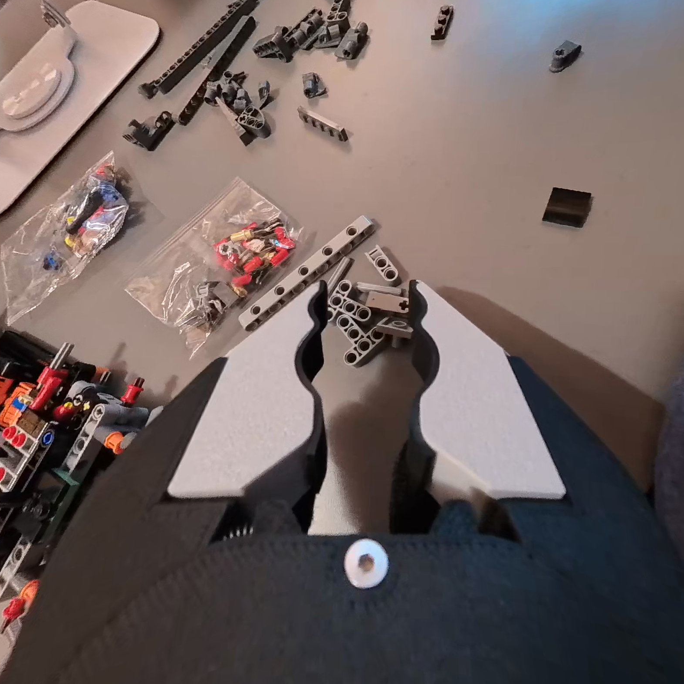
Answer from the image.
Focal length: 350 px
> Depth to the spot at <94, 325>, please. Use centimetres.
23.2 centimetres
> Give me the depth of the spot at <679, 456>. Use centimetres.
11.4 centimetres
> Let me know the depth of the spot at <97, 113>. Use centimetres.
30.1 centimetres
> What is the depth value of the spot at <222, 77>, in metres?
0.258 metres
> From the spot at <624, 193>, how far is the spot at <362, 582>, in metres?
0.183 metres
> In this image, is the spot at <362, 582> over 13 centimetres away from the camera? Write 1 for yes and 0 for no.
0
